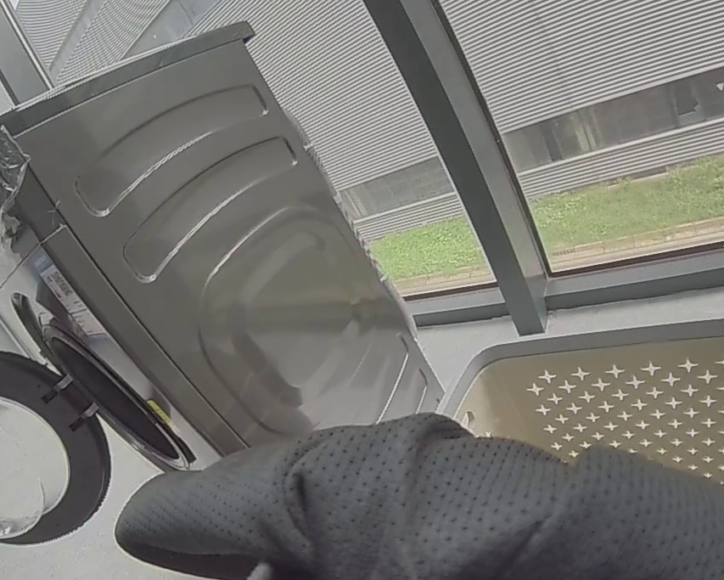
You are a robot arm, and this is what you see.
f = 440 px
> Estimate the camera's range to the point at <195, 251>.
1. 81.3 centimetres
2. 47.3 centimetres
2
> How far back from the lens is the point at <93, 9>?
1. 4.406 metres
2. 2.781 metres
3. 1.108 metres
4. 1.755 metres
3
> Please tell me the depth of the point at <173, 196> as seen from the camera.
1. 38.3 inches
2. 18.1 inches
2
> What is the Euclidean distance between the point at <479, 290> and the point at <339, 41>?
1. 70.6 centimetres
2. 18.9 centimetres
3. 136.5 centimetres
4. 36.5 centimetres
1
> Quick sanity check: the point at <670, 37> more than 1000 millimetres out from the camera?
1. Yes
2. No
2
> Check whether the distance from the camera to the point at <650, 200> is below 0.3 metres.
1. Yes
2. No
2
